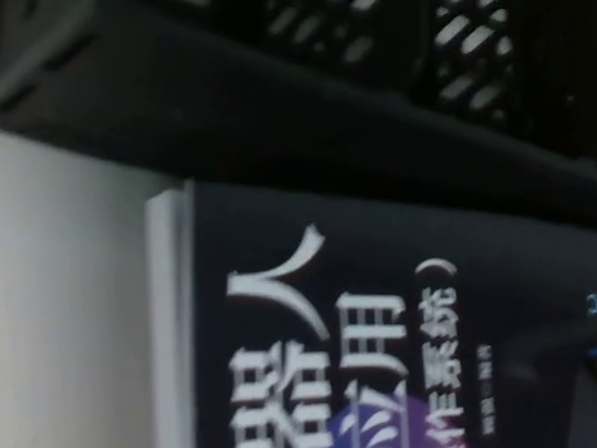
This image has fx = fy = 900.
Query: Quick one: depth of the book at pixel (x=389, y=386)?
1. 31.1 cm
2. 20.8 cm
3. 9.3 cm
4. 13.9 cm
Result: 1
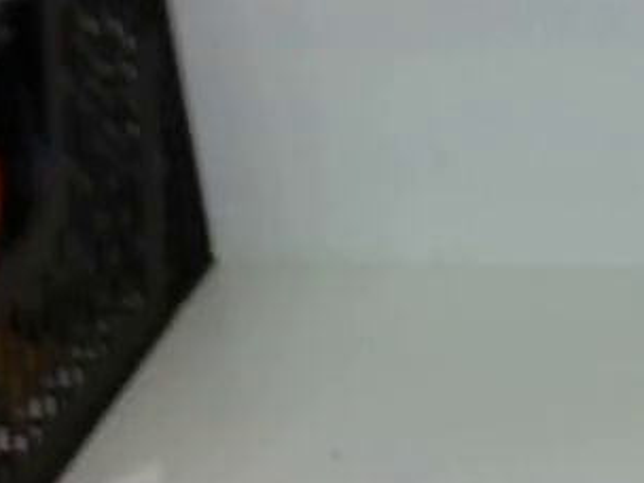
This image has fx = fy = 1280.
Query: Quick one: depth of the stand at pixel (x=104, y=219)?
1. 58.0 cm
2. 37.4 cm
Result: 1
